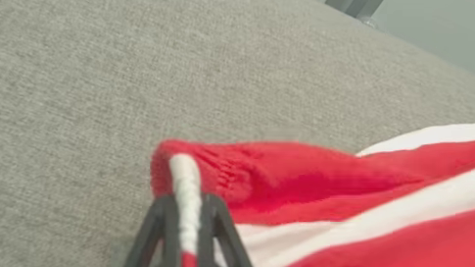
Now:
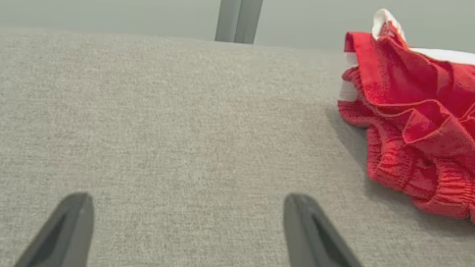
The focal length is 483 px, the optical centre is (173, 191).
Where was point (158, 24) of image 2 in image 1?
out of view
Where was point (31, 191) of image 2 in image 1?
out of view
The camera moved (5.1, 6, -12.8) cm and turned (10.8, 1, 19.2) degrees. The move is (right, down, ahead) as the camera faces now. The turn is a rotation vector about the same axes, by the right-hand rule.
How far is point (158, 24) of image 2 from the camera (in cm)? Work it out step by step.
Match in image 1: out of view, so can't triangulate
Depth by eye ~ 73.9 cm
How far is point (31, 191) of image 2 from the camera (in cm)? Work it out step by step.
Match in image 1: out of view, so can't triangulate
Depth by eye ~ 23.7 cm
